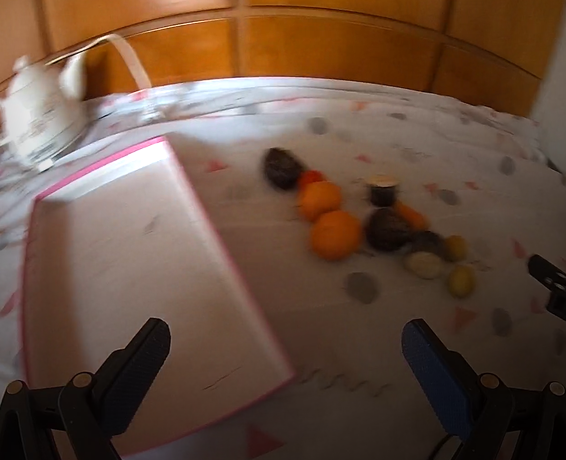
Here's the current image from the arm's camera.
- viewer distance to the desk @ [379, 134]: 37.6 cm
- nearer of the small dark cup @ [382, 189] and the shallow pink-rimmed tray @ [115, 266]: the shallow pink-rimmed tray
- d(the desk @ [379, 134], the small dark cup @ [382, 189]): 15.3 cm
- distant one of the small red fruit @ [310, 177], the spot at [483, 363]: the small red fruit @ [310, 177]
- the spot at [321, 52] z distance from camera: 41.8 cm
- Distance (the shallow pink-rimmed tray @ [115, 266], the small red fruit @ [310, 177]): 20.3 cm
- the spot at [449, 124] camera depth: 38.4 cm
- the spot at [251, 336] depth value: 18.1 cm
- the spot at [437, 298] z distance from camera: 21.0 cm
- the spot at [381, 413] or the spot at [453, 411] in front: the spot at [453, 411]
